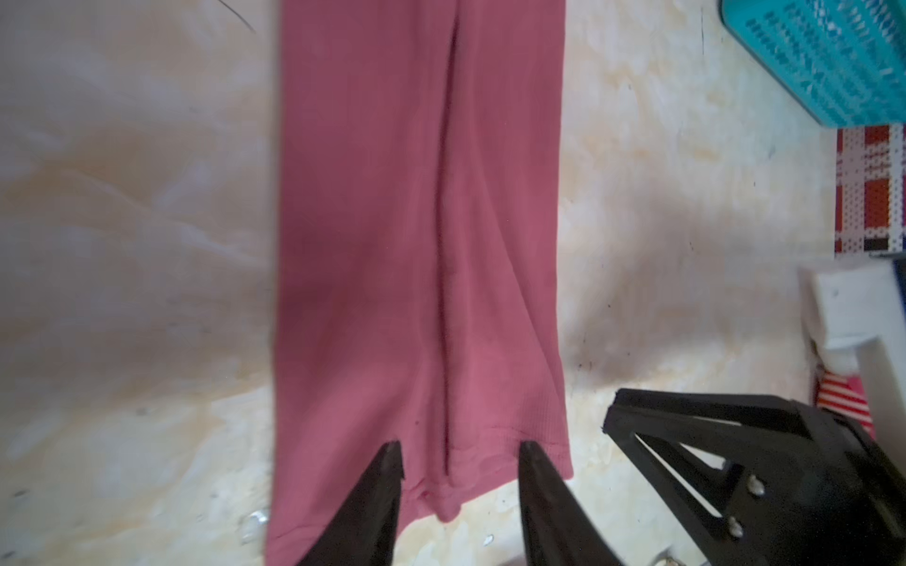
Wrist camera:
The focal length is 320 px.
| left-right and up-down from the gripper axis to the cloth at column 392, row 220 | Left: 3.2 cm, then up: 3.9 cm. |
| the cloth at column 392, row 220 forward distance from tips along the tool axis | 9.8 cm. |
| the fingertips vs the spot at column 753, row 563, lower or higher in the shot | Higher. |
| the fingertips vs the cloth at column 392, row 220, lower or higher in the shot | Lower. |
